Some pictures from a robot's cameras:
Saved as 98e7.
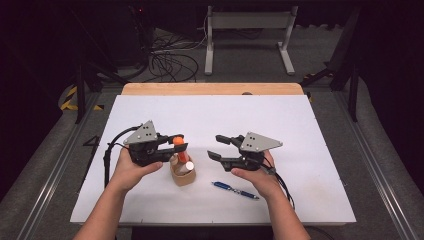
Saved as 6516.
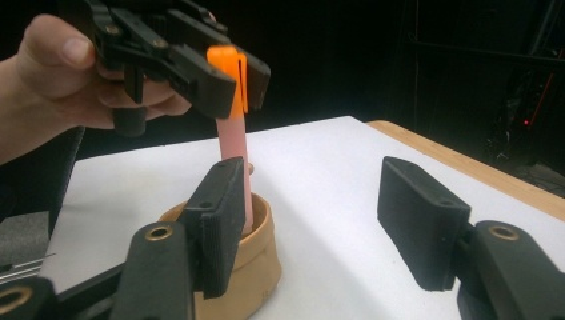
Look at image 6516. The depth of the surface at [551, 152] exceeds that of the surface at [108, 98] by 138 cm.
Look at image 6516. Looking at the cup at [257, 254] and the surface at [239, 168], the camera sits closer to the surface at [239, 168].
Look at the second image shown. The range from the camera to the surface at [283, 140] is 50 cm.
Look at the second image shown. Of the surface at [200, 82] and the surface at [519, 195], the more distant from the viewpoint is the surface at [519, 195].
